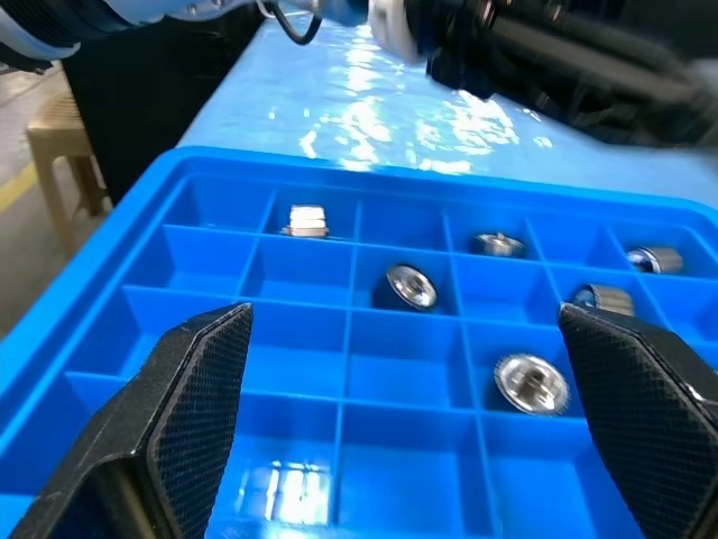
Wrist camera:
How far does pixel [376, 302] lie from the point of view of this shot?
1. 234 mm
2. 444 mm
1
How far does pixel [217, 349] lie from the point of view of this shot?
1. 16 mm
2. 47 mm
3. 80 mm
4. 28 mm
3
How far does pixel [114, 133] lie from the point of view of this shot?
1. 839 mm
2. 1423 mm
1
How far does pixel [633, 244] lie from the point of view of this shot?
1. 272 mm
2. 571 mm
1
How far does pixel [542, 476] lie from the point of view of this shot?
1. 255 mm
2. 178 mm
2
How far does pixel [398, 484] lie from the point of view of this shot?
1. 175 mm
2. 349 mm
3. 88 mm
1
